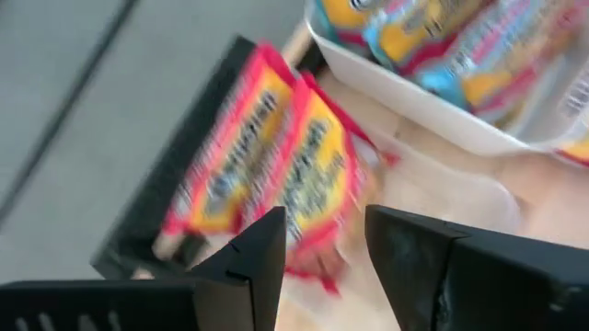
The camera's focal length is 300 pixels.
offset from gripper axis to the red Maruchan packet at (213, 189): 0.064 m to the left and 0.023 m down
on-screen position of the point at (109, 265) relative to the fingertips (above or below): below
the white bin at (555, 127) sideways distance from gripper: 0.184 m to the right
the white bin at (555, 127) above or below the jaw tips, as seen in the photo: above
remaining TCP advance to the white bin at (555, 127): 0.124 m
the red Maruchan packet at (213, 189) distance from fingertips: 0.104 m
